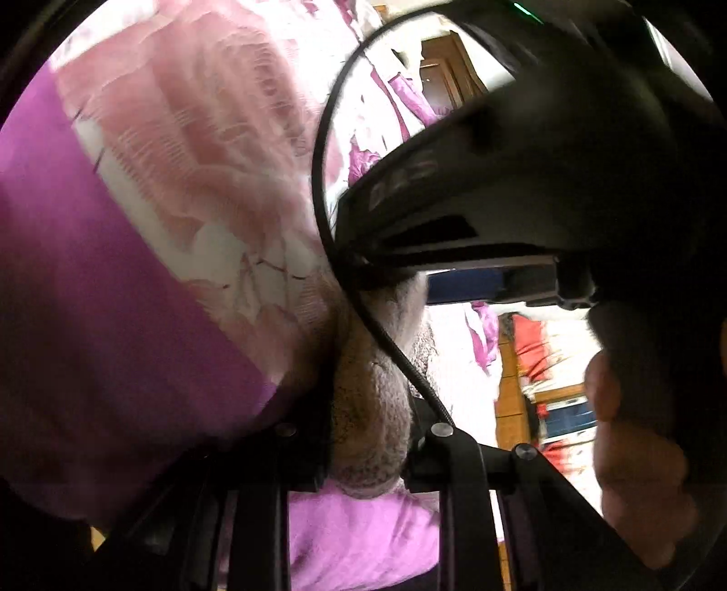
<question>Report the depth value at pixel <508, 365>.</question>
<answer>2220 mm</answer>
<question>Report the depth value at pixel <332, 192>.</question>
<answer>115 mm</answer>
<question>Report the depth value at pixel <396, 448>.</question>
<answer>79 mm</answer>
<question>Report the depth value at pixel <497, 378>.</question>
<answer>1158 mm</answer>
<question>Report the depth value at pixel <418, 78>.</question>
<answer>1300 mm</answer>
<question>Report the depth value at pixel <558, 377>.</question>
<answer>2199 mm</answer>
